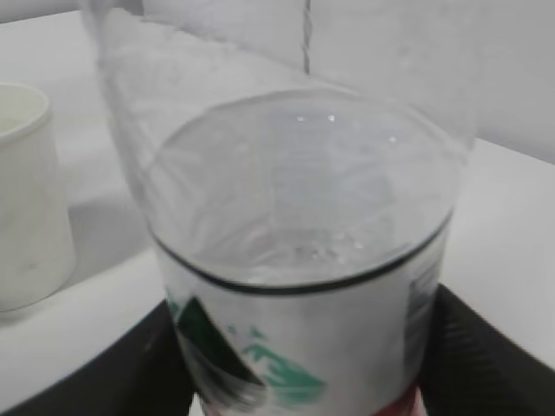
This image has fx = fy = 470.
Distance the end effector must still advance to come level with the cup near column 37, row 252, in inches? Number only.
4.5
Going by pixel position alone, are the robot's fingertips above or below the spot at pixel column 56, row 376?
above
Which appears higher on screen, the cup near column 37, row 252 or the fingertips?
the cup near column 37, row 252
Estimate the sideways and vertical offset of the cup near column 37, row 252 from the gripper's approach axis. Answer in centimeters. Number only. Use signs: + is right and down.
[-13.3, 4.3]
